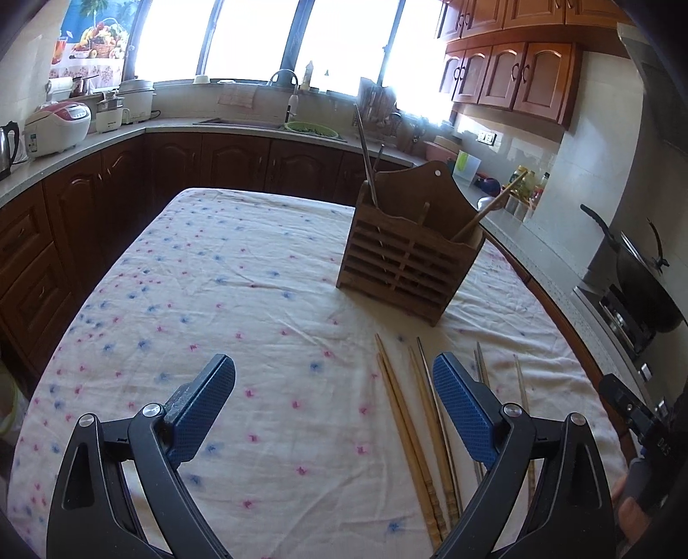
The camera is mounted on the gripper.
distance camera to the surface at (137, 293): 24.3cm.
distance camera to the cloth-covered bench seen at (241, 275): 31.3cm.
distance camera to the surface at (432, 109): 156.9cm.
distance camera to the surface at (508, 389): 25.4cm.
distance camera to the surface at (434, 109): 156.6cm.
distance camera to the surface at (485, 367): 27.7cm.
